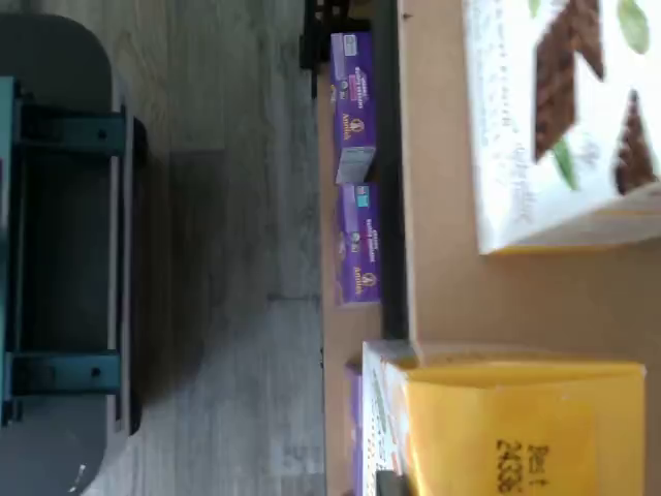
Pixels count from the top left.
Prompt: Say which is more distant from the camera: the tan shelf board at (443, 289) or the surface at (58, 440).
Response: surface at (58, 440)

Prompt: how far between the tan shelf board at (443, 289) and the surface at (75, 255)
I need it in millimetres. Just the number.
Response: 499

Prompt: Which is the closer of the two, the surface at (286, 40) or the surface at (134, 210)?
Response: surface at (134, 210)

Prompt: Estimate the real-world distance between the surface at (391, 225) and the surface at (86, 450). I need it in millimetres. Just the number.
Response: 468

Prompt: The surface at (391, 225): more than 100 millimeters from the lens or not?
Response: Yes

